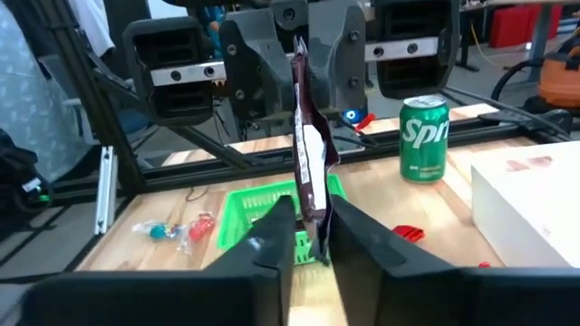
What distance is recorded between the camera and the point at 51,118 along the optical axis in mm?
2342

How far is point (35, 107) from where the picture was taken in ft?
7.30

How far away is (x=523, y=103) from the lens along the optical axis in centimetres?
246.3

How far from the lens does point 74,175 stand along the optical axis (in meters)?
2.53

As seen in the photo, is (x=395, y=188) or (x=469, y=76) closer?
(x=395, y=188)

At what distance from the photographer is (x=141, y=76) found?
0.549ft

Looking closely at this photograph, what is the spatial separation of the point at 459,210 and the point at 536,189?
8.6cm

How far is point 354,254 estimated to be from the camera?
3.02 inches

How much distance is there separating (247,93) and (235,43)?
0.03m

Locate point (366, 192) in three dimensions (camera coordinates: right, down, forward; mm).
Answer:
(120, 49, 450)

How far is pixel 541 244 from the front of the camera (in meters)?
0.23

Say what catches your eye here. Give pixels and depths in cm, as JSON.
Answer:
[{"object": "dark maroon wrapped candy bar", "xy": [307, 154], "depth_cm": 10.3}]

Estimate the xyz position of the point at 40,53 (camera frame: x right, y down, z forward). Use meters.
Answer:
(-2.024, -0.870, 2.388)

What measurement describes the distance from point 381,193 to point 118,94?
44.9cm

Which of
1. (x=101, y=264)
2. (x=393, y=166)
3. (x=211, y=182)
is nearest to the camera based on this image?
(x=101, y=264)

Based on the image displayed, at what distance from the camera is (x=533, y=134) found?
1.600 ft

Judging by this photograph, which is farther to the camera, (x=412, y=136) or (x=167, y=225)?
(x=167, y=225)

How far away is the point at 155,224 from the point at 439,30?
1.490ft
